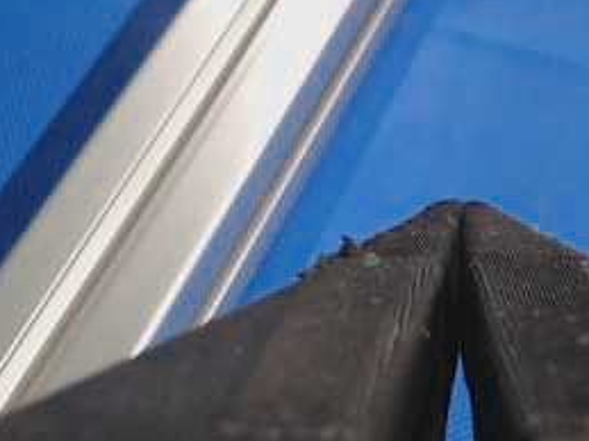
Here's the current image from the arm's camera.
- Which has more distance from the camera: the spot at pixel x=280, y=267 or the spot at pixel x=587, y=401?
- The spot at pixel x=280, y=267
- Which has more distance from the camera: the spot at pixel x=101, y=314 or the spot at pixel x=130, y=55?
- The spot at pixel x=130, y=55
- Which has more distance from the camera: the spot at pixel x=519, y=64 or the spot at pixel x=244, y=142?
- The spot at pixel x=519, y=64
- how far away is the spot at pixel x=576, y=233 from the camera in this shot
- 10.6 in
